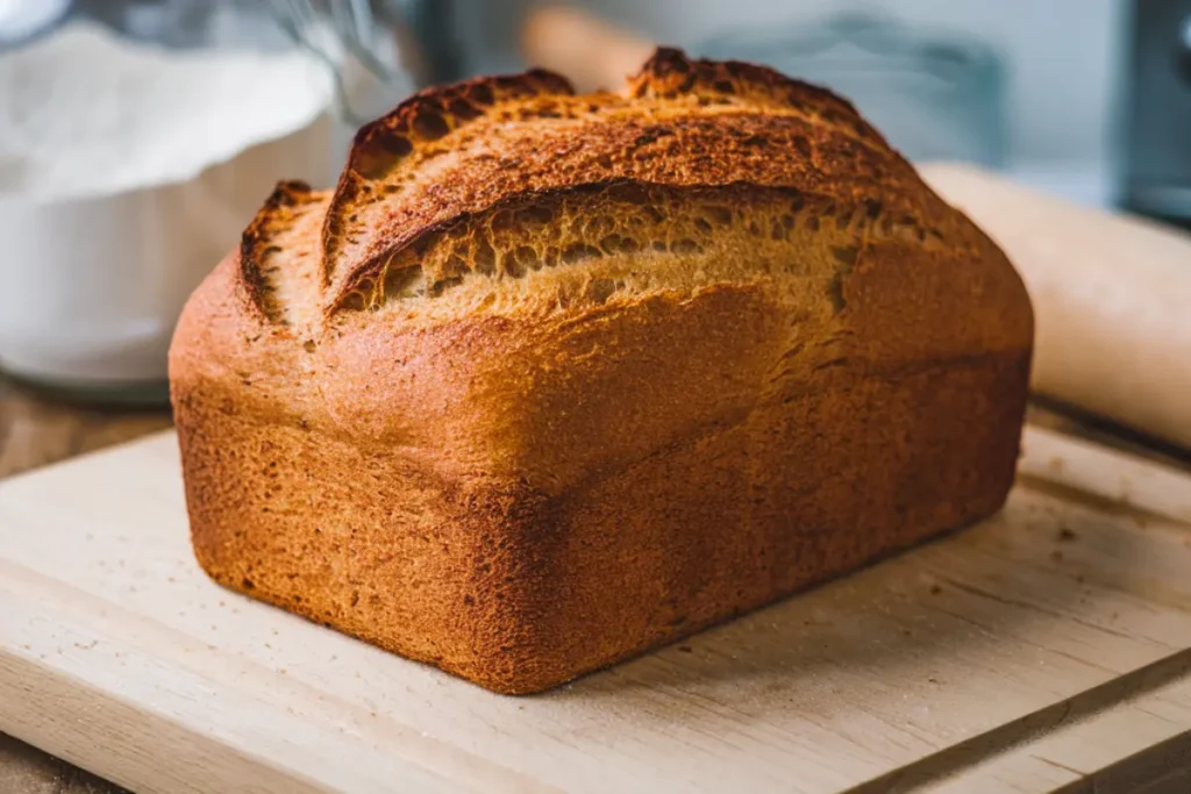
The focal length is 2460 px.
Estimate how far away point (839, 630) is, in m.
0.605
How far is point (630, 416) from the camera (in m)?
0.565
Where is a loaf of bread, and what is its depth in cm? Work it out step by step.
Pixel: (593, 370)
Opposite edges: (183, 442), (1028, 299)
Span in pixels = √((1028 − 183)² + (442 − 299)²) = 857 px
True span ≈ 20.5 cm
Depth = focal length × true span ÷ span in pixels = 2460 × 20.5 ÷ 857 = 58.8 cm
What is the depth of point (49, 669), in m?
0.576
